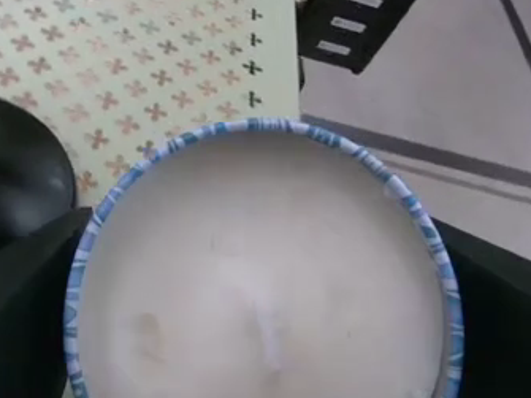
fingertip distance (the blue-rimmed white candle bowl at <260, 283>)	1.9 cm
